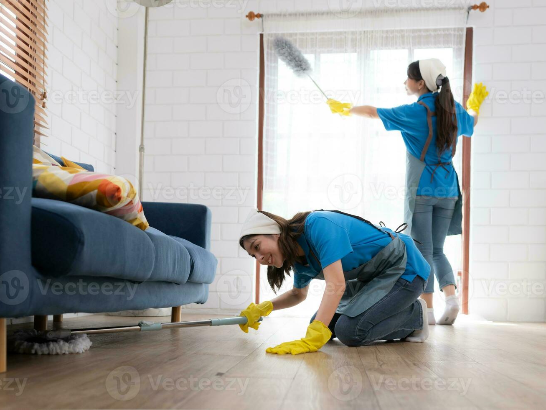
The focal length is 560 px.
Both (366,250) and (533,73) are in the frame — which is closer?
(366,250)

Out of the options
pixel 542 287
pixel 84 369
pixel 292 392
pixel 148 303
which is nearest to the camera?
pixel 292 392

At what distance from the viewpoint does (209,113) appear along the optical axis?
13.9 ft

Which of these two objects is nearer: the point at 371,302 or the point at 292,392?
the point at 292,392

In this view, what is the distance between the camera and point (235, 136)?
420 centimetres

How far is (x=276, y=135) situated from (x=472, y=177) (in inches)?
56.8

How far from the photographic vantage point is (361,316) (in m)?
2.07

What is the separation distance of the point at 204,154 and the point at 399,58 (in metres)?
1.60

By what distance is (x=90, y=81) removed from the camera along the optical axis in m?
3.72

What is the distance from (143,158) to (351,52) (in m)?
1.72

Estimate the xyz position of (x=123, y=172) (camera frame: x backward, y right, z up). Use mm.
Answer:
(-4138, -1103, 239)

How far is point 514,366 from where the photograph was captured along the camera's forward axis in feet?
5.27

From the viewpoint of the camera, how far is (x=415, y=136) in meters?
3.20

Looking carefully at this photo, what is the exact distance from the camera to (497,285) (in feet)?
13.0

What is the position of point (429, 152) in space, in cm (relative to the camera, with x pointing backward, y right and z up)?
(-319, 88, 30)

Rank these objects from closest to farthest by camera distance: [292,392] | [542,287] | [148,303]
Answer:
[292,392] < [148,303] < [542,287]

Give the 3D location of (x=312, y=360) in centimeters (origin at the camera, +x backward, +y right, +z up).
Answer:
(-161, 11, -44)

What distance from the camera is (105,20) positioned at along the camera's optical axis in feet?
13.1

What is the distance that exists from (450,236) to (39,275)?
3259 millimetres

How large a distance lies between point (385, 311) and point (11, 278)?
4.34ft

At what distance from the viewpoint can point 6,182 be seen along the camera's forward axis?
1274 mm

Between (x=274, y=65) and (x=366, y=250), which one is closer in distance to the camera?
(x=366, y=250)

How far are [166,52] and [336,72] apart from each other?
1.30m
